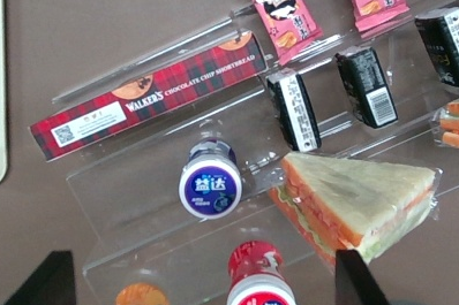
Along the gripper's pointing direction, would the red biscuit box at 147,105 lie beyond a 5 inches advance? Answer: Yes
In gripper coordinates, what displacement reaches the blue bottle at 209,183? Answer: 0.6 inches left, then 1.8 inches down, then 8.8 inches forward
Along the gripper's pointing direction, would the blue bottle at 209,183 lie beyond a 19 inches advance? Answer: No
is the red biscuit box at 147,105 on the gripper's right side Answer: No
